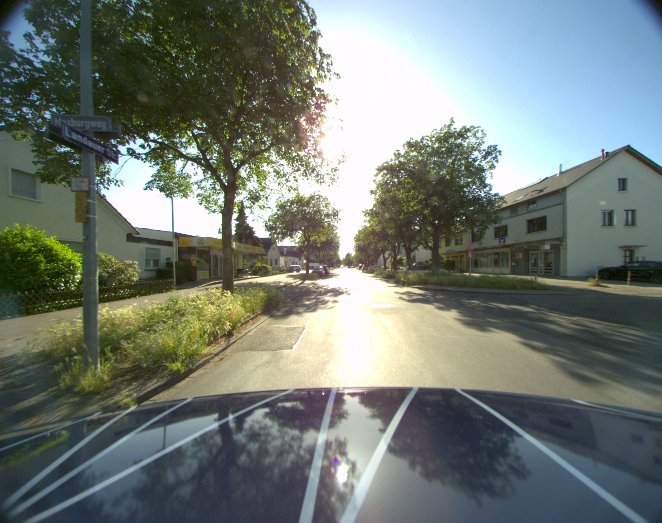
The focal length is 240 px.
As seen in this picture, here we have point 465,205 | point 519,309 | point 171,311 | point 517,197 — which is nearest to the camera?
point 171,311

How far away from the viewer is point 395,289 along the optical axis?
15.7m

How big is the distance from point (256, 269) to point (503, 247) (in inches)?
1093

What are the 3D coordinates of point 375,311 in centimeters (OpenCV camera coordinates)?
(152, 172, 812)

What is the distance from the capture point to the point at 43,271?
7.83 meters

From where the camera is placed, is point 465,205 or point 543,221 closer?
point 465,205

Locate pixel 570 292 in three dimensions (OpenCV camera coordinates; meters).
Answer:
(12.74, 1.64, 12.55)

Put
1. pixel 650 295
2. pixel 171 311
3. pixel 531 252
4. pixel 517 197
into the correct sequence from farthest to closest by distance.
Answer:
1. pixel 517 197
2. pixel 531 252
3. pixel 650 295
4. pixel 171 311

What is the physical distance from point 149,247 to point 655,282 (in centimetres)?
3240

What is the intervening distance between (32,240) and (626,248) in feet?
117

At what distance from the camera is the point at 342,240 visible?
176 ft

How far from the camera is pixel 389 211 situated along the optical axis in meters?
20.3

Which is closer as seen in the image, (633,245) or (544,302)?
(544,302)

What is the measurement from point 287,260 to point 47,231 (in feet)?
144

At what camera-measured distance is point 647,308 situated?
7.91m

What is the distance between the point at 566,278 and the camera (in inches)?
753

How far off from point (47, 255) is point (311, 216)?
21.1 metres

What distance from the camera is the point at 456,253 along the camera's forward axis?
119 feet

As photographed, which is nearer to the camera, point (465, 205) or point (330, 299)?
point (330, 299)

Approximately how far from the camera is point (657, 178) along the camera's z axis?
19.3m

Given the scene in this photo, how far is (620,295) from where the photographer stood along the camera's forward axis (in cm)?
1139

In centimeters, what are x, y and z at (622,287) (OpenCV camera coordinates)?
(1704, 150, 1375)

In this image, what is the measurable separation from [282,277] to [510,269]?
25477mm
